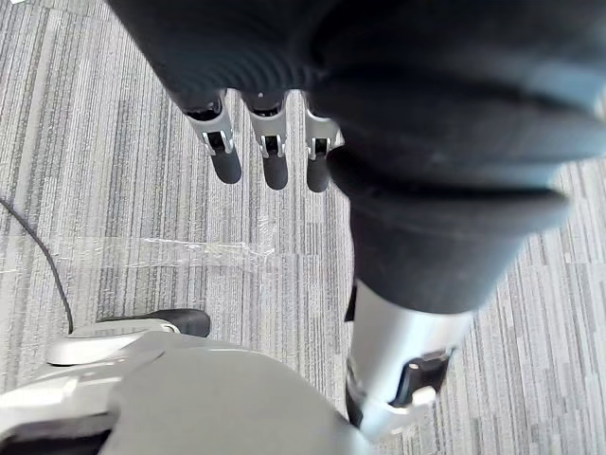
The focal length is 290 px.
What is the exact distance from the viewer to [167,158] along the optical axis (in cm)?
56.6

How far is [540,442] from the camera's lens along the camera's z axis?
2.699 feet

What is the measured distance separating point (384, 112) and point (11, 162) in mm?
684

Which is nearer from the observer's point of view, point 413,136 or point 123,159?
point 413,136

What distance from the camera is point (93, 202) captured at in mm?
513

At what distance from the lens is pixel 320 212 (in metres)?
0.668

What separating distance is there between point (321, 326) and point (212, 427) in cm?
58.4

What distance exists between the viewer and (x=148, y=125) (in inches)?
22.25

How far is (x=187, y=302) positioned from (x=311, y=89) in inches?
21.80

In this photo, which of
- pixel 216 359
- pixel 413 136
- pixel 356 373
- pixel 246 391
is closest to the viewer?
pixel 413 136

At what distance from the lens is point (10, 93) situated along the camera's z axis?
49.5 cm

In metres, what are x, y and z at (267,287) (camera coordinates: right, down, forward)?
(-0.092, 0.105, 0.593)

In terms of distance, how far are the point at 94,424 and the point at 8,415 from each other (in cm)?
2.5

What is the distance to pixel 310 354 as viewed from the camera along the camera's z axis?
0.605 meters

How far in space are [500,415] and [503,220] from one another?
0.998m

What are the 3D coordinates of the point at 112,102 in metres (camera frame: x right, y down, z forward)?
(-0.380, -0.254, 0.550)

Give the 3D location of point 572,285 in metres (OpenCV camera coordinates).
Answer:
(0.920, 0.175, 1.026)

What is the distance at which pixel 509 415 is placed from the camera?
79.1cm

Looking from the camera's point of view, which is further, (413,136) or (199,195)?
(199,195)

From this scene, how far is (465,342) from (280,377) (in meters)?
0.817

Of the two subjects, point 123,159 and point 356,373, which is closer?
point 356,373

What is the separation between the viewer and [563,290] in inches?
39.31

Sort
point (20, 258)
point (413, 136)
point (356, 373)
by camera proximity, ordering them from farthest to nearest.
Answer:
point (20, 258), point (356, 373), point (413, 136)
